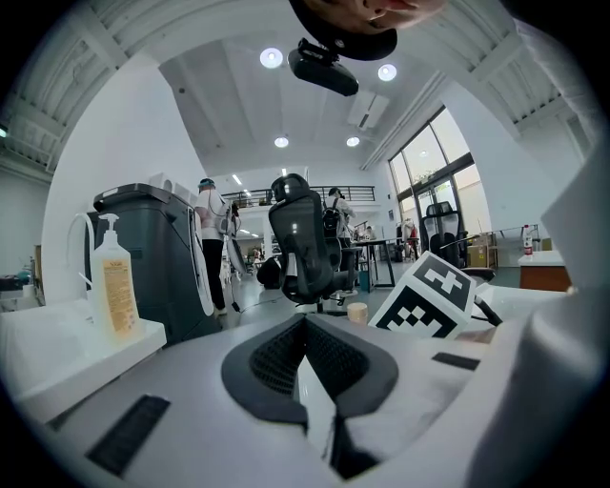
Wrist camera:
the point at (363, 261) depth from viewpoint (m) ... 2.60
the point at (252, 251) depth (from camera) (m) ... 6.54
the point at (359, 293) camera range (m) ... 2.10
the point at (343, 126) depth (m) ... 4.70
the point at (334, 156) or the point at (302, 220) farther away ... point at (334, 156)
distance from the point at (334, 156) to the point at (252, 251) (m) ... 5.85
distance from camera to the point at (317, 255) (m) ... 0.90
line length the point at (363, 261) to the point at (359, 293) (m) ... 0.71
